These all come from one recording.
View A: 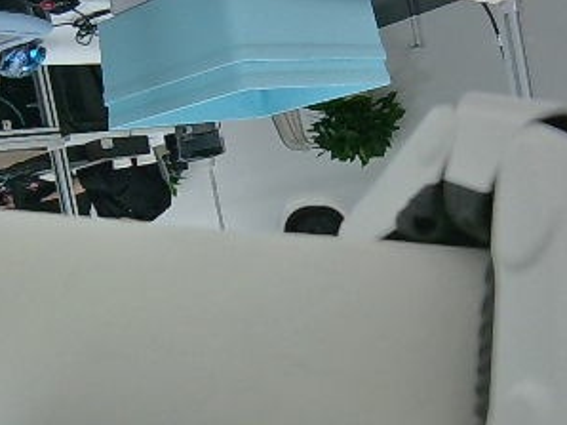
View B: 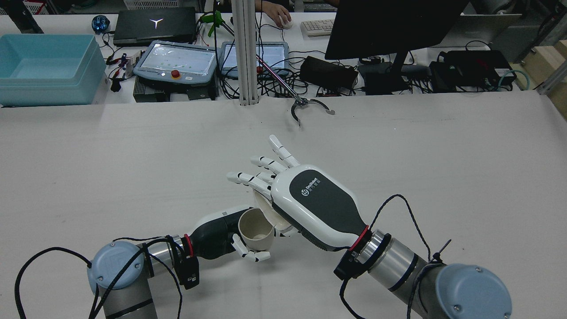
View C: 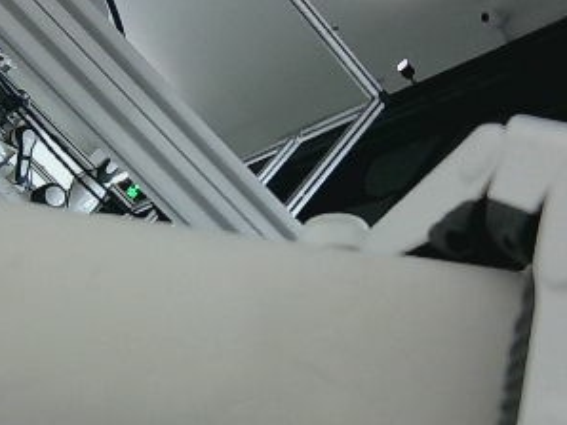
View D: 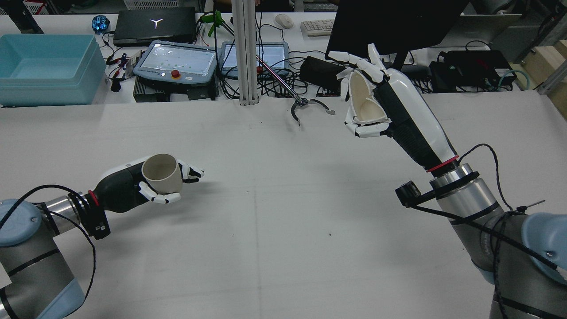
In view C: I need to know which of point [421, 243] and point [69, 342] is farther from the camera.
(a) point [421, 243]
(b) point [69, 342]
(a) point [421, 243]
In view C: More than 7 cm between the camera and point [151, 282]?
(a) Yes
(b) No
(a) Yes
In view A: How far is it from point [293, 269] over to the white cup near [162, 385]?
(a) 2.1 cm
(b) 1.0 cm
(a) 2.1 cm
